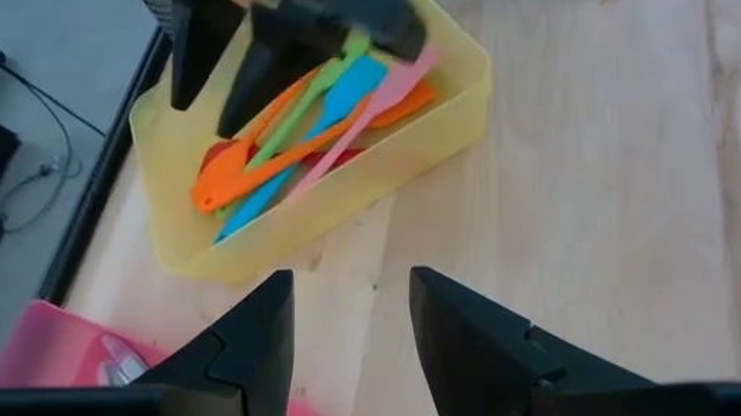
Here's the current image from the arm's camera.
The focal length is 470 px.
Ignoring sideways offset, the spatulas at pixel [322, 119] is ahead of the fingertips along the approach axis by 29 centimeters.
